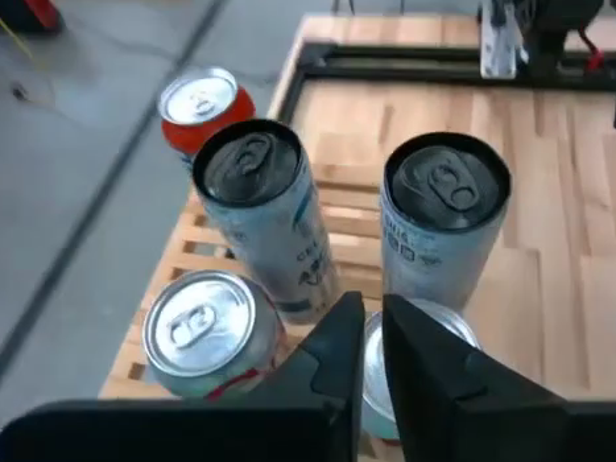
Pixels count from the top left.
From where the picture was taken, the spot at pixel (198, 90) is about 288mm away.
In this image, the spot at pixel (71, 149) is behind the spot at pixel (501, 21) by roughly 1271mm.
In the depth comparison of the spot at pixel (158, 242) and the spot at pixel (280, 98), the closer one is the spot at pixel (280, 98).
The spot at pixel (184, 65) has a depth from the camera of 2158mm.
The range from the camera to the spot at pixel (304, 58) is 718mm.
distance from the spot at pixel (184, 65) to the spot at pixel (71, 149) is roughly 666mm
